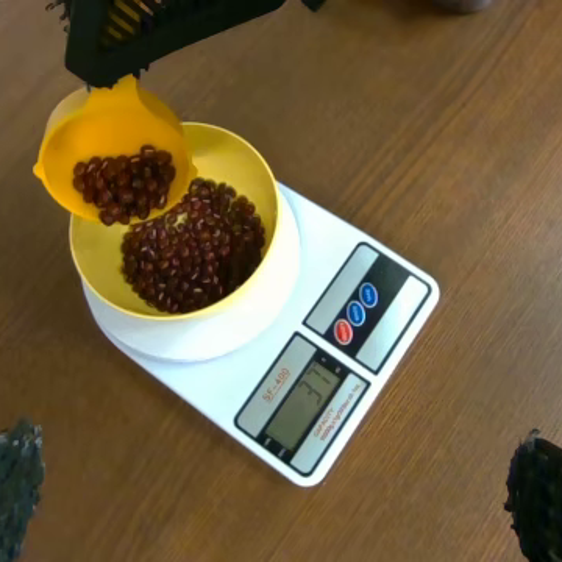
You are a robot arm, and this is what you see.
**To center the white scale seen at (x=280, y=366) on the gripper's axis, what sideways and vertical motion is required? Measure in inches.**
0.1 left, then 4.4 down

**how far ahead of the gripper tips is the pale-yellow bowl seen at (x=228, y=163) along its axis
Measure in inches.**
9.5

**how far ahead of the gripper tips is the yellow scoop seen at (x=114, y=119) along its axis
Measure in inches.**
5.7

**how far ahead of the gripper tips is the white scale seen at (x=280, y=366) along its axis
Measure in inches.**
7.3

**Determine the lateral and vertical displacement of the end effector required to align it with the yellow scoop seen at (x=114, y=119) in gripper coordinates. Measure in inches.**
2.7 left, then 1.6 up

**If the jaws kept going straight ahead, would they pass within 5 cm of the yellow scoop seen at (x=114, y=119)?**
nope

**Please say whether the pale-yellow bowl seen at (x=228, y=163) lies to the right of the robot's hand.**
nope

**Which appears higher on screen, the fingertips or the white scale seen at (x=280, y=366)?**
the white scale seen at (x=280, y=366)

